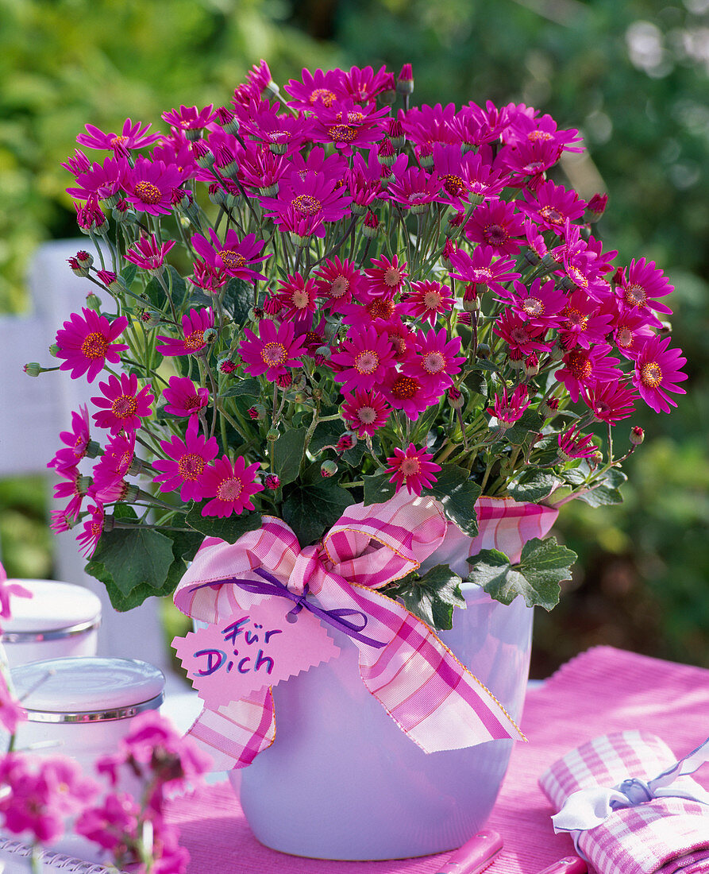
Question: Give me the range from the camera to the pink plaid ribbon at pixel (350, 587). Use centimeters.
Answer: Roughly 69.9cm from the viewpoint.

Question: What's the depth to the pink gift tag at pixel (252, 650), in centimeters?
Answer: Depth: 70.9cm.

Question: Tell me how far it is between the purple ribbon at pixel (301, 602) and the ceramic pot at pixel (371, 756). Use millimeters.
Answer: Around 88mm, point to point.

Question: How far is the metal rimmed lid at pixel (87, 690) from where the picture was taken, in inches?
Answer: About 28.0in.

